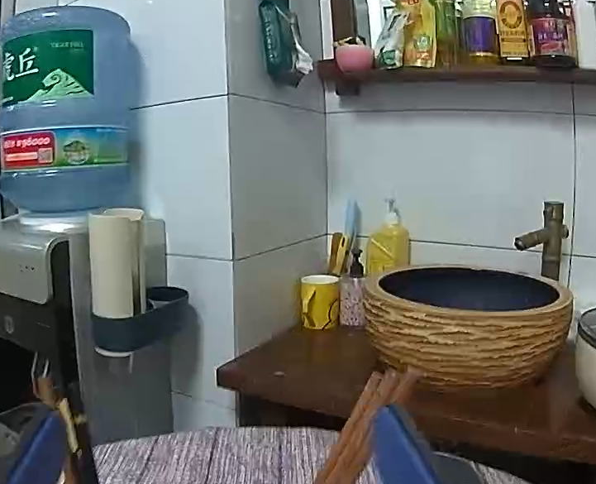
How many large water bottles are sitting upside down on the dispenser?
There is one large water bottle on the dispenser.
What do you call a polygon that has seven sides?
A polygon with seven sides is called a heptagon.
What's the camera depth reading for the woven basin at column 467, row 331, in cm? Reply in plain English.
Roughly 69.9 centimeters from the viewpoint.
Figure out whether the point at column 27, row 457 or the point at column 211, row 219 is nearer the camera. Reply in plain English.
That would be the point at column 27, row 457.
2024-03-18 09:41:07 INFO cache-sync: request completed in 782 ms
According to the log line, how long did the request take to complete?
782 ms
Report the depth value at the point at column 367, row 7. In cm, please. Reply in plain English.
113.1 centimeters, roughly.
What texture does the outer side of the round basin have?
It has a rough texture of wavy, roughly horizontal ridges.
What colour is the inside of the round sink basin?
The inside of the basin is a dark, nearly black colour.
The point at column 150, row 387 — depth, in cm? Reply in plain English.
It's roughly 95.4 centimeters from the lens.
